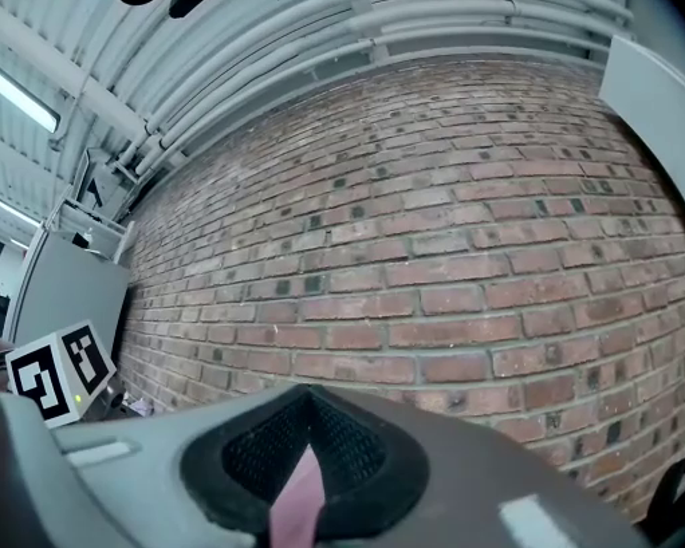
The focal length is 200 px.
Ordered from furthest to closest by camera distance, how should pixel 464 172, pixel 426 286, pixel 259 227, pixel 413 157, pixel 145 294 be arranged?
1. pixel 145 294
2. pixel 259 227
3. pixel 413 157
4. pixel 464 172
5. pixel 426 286

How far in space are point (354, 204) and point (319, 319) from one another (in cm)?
29.2

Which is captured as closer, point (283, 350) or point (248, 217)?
point (283, 350)

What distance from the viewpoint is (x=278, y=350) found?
1.335 feet

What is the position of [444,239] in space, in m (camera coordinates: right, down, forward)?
(0.205, -0.070, 0.394)

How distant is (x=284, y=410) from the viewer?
3.00 inches

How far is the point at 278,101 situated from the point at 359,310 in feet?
4.604

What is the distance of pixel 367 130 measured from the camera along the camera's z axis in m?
0.602

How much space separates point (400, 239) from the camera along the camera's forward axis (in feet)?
1.388

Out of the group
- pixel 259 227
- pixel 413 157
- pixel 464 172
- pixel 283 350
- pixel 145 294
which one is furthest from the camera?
pixel 145 294

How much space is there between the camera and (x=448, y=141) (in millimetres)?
488

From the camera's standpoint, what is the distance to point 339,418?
0.235ft

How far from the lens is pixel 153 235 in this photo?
0.935 meters

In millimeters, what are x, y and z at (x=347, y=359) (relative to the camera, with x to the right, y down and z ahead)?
(13, 159, 360)

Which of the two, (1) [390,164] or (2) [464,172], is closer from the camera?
(2) [464,172]

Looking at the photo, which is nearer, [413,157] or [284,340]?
[284,340]

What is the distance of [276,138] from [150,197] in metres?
1.632

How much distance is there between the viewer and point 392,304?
0.377 m

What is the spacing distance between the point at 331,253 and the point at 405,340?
24.1cm

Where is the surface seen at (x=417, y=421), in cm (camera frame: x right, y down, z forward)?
(3.0, 5.4, 6.5)

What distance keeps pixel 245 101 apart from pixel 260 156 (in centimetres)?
57.2

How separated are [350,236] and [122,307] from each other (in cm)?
141.0

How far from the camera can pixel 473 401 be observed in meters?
0.273
